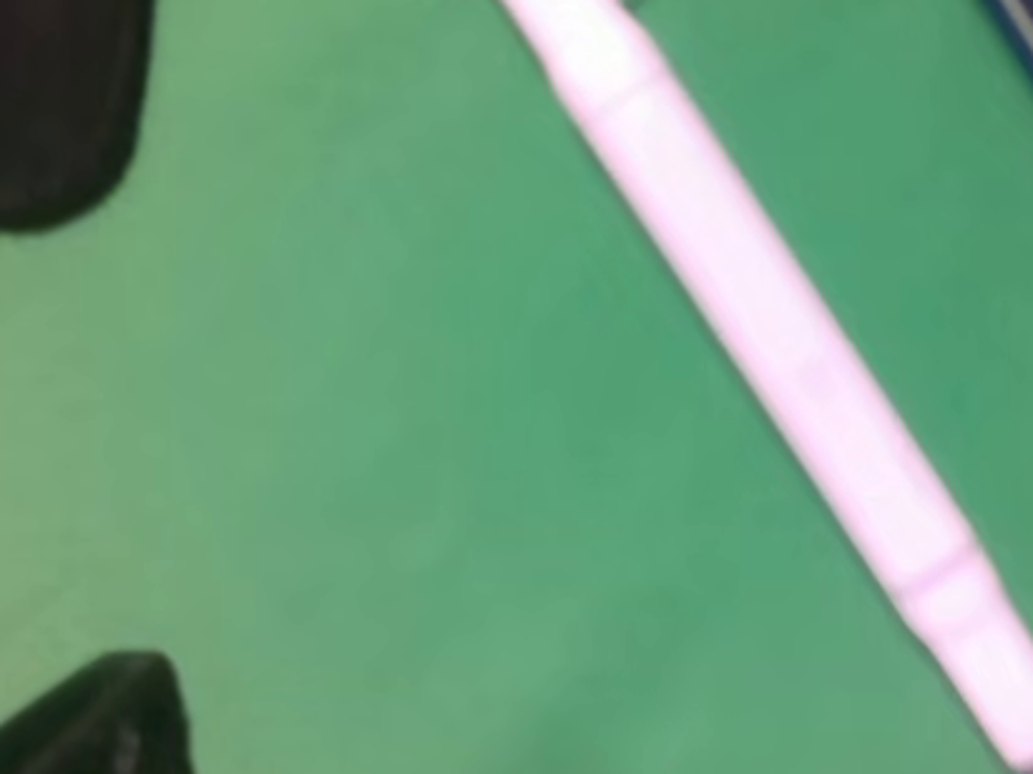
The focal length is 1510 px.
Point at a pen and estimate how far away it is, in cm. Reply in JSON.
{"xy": [619, 91], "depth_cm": 21.4}
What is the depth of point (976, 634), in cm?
22.3
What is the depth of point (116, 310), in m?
0.226
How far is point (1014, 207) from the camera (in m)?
0.238
